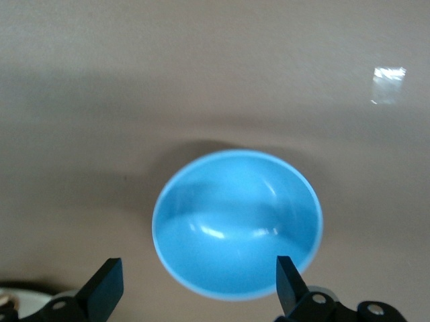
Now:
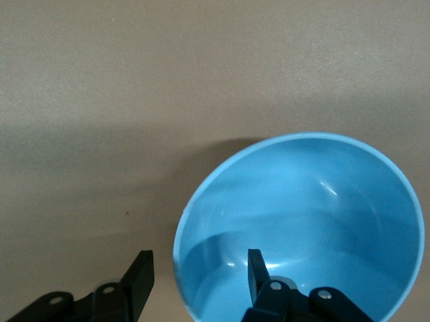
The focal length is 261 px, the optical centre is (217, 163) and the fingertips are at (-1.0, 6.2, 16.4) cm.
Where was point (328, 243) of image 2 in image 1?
[265, 223]
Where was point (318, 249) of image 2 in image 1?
[258, 228]
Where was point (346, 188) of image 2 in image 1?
[281, 191]
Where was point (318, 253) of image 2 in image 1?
[257, 230]
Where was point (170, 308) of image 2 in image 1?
[143, 253]
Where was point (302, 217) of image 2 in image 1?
[250, 205]
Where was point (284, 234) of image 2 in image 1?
[236, 214]
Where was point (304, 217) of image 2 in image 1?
[252, 205]
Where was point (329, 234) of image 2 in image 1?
[267, 218]
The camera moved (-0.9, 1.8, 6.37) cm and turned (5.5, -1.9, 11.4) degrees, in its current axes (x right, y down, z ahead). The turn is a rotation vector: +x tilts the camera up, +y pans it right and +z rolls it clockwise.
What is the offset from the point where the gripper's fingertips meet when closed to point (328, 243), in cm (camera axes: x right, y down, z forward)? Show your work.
Match in image 1: (265, 223)
Lens distortion: small
With the camera's turn undone = (265, 223) rotated by (-5.5, 1.9, -11.4) degrees = (289, 238)
Shift in x = 289 − 328 = -39 px
Pixels from centre = 289 − 217 = 72 px
Depth = (focal length × move right − pixels from centre × move ahead) ÷ shift = (261 × (-0.9) − 72 × 6.37) ÷ (-39) = (-234.9 − 458.64) ÷ (-39) = -693.54 ÷ (-39) = 17.8 cm
Right of the camera = (x − centre x) × depth ÷ focal length = (328 − 217) × 17.8 ÷ 261 = 7.6 cm
Down from the camera = (y − centre y) × depth ÷ focal length = (243 − 163) × 17.8 ÷ 261 = 5.5 cm
From the fingertips = (right, down, depth) − fingertips = (7.6, 5.5, 17.8) − (-1.0, 6.2, 16.4) = (8.6, -0.7, 1.4) cm
Between the fingers? no
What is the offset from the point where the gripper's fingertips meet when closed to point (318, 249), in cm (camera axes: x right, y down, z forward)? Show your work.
Match in image 1: (258, 228)
Lens distortion: small
With the camera's turn undone = (258, 228) rotated by (-5.5, 1.9, -11.4) degrees = (283, 245)
Shift in x = 283 − 318 = -35 px
Pixels from centre = 283 − 217 = 66 px
Depth = (focal length × move right − pixels from centre × move ahead) ÷ shift = (261 × (-0.9) − 66 × 6.37) ÷ (-35) = (-234.9 − 420.42) ÷ (-35) = -655.32 ÷ (-35) = 18.7 cm
Right of the camera = (x − centre x) × depth ÷ focal length = (318 − 217) × 18.7 ÷ 261 = 7.2 cm
Down from the camera = (y − centre y) × depth ÷ focal length = (249 − 163) × 18.7 ÷ 261 = 6.2 cm
From the fingertips = (right, down, depth) − fingertips = (7.2, 6.2, 18.7) − (-1.0, 6.2, 16.4) = (8.2, 0.0, 2.3) cm
Between the fingers? no
